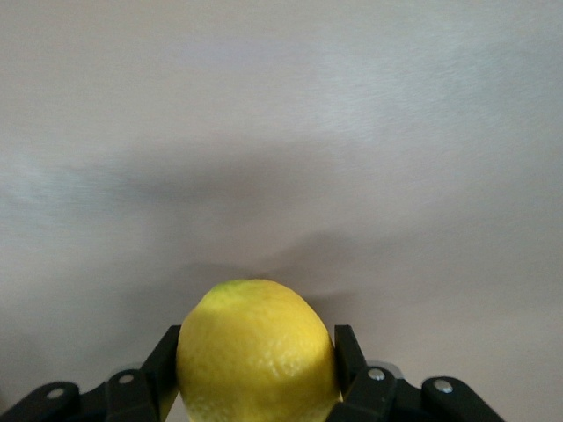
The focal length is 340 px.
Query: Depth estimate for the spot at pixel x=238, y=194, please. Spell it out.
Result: Eighteen centimetres
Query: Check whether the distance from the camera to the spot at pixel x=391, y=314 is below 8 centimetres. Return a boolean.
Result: False
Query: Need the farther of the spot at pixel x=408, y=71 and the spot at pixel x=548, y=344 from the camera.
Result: The spot at pixel x=548, y=344
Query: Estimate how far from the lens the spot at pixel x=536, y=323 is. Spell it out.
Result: Nineteen centimetres
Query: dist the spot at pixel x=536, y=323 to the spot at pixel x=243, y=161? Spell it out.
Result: Eighteen centimetres
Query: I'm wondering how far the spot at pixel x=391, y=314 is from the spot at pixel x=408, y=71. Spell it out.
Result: Thirteen centimetres
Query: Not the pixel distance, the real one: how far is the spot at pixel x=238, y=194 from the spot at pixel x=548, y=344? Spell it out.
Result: Nineteen centimetres
